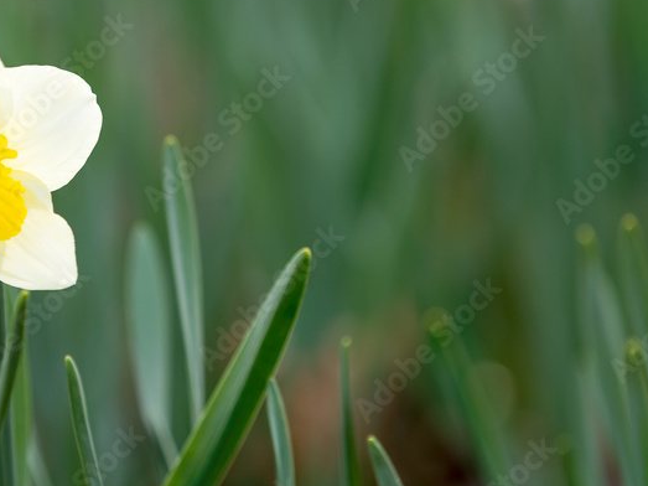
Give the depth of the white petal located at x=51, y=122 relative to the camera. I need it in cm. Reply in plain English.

Approximately 34.9cm.

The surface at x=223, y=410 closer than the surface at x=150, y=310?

yes

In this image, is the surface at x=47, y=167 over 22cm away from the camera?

yes

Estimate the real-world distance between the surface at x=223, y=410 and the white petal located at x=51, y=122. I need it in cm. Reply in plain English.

They're about 9.5cm apart.

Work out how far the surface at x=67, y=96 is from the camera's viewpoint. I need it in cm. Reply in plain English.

I'd estimate 34.6cm.

